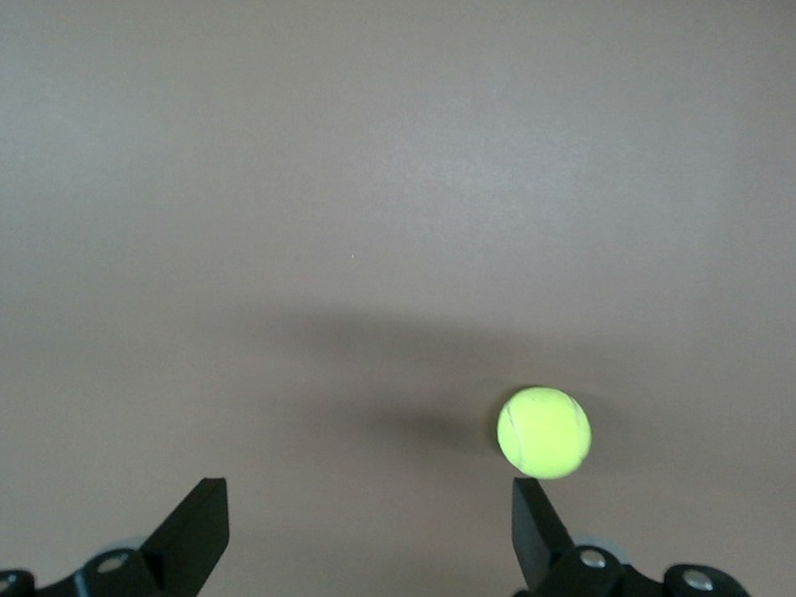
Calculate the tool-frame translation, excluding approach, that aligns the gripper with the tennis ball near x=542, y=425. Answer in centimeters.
10.7 centimetres to the right, 3.6 centimetres down

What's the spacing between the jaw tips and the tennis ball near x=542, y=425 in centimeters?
roughly 19.9 centimetres

